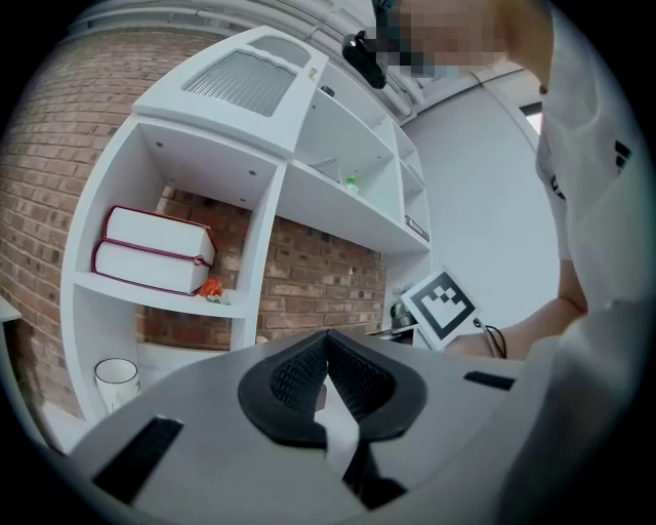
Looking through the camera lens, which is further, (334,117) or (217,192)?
(334,117)

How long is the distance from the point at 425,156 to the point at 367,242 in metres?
1.117

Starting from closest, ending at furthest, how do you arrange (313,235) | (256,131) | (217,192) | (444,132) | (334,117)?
(256,131), (217,192), (334,117), (313,235), (444,132)

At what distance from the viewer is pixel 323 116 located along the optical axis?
405mm

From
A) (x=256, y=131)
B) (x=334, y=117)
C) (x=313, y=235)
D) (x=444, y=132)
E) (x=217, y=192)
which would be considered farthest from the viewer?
(x=444, y=132)

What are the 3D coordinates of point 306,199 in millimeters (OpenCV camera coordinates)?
(-47, -144, 371)

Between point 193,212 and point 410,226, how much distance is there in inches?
28.50

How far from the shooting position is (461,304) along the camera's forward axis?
0.393 feet

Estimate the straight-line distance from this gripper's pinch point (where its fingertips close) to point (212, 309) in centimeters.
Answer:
16.3

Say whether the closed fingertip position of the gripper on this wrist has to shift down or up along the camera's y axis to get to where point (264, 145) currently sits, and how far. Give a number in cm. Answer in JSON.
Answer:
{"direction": "up", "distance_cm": 23.6}

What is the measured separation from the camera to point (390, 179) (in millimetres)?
537

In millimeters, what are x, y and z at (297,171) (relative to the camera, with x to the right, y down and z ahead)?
(-54, -163, 271)

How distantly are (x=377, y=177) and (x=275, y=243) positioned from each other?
491mm

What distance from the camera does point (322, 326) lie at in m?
0.619

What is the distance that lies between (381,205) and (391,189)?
7.2cm

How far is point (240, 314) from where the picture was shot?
185mm

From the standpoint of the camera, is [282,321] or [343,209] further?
[282,321]

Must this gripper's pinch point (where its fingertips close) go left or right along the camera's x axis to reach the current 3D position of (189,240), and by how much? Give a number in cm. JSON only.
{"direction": "left", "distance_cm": 20.8}

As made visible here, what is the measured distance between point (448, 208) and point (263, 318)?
124.6 cm

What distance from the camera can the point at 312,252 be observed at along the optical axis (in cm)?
62.1

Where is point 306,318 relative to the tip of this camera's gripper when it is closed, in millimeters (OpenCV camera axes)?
(-82, 191, 472)

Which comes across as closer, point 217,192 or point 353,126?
point 217,192

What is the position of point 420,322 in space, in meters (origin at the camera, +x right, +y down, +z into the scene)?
(0.089, 0.061, 0.124)

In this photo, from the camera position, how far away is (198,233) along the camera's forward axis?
19.1 centimetres

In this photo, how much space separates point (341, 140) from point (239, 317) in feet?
2.079

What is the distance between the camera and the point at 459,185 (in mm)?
818

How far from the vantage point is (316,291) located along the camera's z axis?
0.618 meters
